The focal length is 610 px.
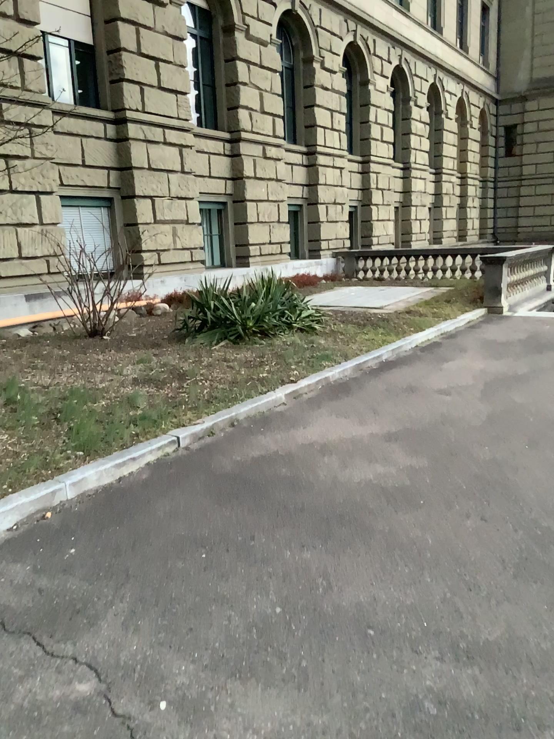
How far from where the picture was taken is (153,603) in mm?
2617

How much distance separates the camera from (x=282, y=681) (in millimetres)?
2166

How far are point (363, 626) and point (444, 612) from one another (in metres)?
0.36

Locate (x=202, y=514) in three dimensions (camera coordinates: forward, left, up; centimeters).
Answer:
(344, 41, -85)

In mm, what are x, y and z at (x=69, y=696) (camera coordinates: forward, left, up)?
(2105, 708, -1145)

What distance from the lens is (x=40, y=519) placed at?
3.41 metres

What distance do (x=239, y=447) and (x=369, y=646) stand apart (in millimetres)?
2255

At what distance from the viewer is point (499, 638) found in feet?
7.81

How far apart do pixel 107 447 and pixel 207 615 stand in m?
2.02

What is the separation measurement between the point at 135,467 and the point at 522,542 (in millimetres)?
2404

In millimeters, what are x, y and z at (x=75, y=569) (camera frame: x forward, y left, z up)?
(2893, 946, -976)

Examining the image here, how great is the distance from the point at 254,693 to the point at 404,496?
1753 millimetres

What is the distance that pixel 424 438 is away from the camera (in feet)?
14.9

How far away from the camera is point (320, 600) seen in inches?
104

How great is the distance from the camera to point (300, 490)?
3721mm

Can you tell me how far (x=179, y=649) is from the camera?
7.63ft

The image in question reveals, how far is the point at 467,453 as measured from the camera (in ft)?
13.9
